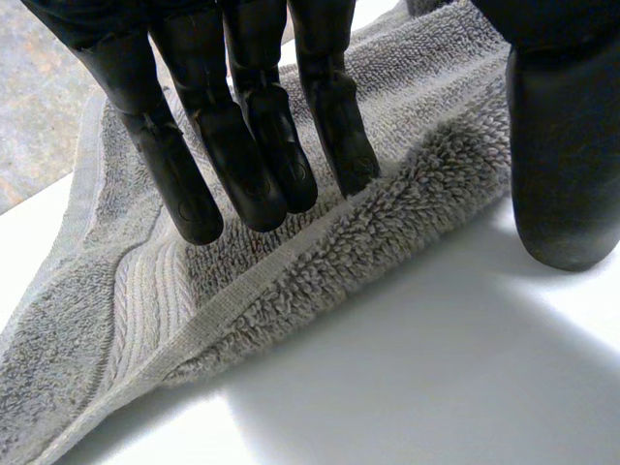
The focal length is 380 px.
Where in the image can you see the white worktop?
[407,388]

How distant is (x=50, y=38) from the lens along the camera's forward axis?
53.8cm

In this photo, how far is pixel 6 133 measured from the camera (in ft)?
1.835

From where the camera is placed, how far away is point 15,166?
0.579 meters

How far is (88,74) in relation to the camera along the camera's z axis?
571 mm

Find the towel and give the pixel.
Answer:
[407,214]

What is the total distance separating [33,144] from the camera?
1.893 ft

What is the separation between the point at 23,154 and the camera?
0.577 m
